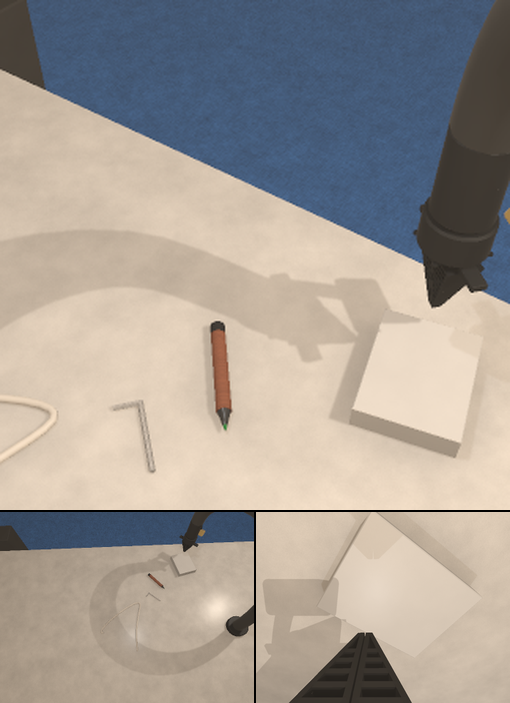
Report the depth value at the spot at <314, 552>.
roughly 14.5cm

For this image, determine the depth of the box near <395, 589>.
roughly 13.6cm

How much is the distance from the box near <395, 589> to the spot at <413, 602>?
roughly 2.0cm

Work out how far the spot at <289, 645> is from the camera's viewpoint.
roughly 20.2cm

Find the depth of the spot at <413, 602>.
roughly 14.3cm

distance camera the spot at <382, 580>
roughly 13.2cm

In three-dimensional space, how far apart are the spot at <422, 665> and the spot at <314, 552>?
roughly 18.4cm

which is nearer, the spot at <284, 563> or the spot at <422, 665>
the spot at <284, 563>

